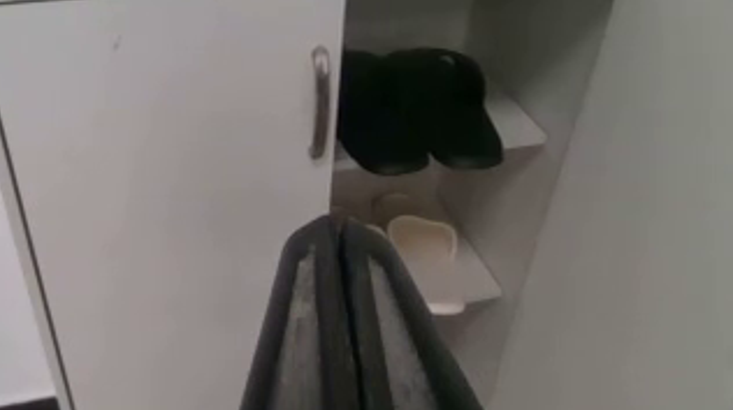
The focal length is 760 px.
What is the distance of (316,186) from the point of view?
56.3 centimetres

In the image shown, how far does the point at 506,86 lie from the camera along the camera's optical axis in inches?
30.09

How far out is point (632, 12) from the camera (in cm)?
58.3

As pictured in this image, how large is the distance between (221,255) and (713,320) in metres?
0.367

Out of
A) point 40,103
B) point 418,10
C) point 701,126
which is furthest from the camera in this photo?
point 418,10

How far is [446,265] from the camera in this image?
32.52 inches

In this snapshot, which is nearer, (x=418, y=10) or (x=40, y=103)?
(x=40, y=103)

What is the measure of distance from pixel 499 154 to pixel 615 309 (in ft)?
0.539

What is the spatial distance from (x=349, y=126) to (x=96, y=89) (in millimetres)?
260

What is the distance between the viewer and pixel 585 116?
2.111ft

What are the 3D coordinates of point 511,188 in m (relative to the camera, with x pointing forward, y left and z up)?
(0.769, -0.138, 0.015)

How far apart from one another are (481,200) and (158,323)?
0.387 metres

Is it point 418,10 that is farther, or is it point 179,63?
point 418,10

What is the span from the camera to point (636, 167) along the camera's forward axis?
617 mm

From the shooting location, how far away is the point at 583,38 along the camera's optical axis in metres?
0.637

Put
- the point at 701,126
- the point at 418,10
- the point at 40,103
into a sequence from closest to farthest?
the point at 40,103, the point at 701,126, the point at 418,10

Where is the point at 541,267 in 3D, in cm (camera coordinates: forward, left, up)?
(73.1, -16.0, -5.9)

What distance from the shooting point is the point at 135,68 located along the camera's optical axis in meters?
0.450

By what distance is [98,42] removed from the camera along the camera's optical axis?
43.1 cm

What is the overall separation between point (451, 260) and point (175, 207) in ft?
1.263

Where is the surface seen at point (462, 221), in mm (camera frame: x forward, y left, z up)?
(878, -105, -19)

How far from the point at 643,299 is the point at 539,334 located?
5.39 inches
